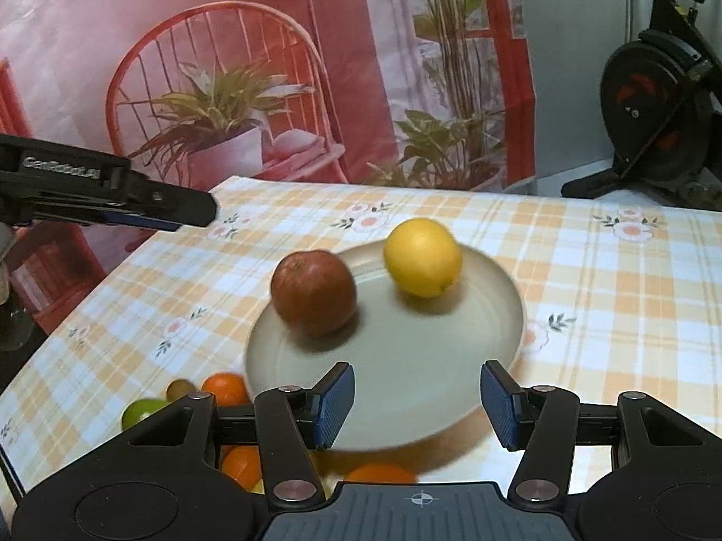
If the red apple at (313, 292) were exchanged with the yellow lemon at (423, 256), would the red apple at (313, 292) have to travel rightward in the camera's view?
Yes.

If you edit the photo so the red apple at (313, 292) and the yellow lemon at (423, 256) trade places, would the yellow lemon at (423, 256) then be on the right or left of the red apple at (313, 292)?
Left.

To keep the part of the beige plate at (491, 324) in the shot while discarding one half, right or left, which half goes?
Left.

